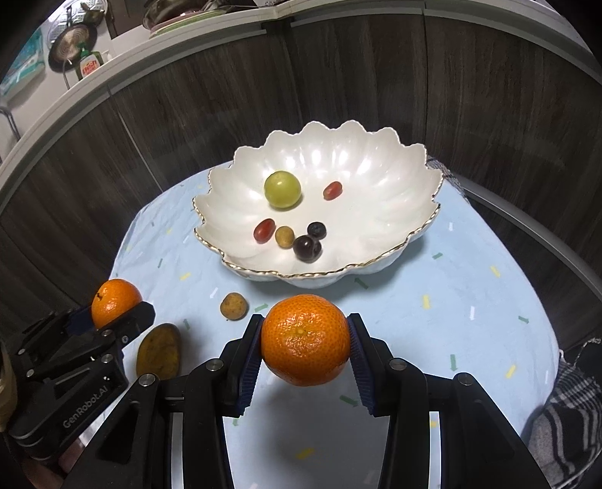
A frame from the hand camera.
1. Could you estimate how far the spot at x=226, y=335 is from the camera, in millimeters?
214 millimeters
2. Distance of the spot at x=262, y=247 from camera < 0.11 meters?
no
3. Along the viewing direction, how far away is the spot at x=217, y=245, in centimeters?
22.0 centimeters
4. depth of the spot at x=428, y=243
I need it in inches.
9.2 inches
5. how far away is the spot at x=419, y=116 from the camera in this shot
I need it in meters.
0.364 meters
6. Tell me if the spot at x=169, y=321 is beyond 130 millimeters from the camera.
yes
